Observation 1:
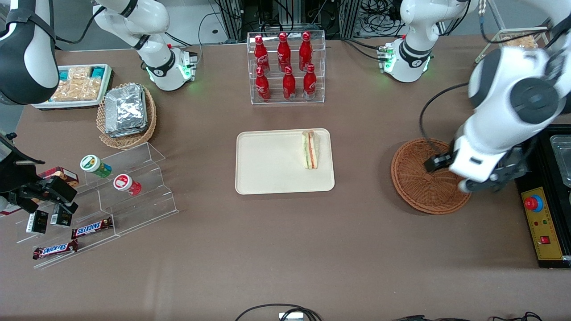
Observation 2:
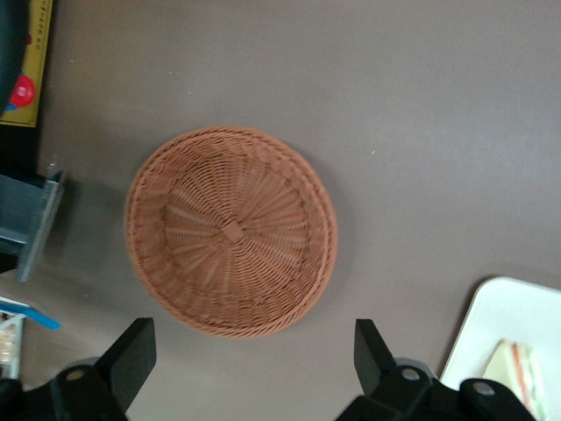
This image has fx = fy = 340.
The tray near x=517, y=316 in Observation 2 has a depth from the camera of 47.3 centimetres.
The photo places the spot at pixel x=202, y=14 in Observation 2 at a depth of 45.4 centimetres.
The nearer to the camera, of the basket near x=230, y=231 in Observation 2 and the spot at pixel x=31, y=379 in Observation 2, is the basket near x=230, y=231 in Observation 2.
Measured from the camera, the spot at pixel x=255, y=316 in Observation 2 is 49.4 centimetres away.
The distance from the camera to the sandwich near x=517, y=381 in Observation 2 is 49.1 centimetres.
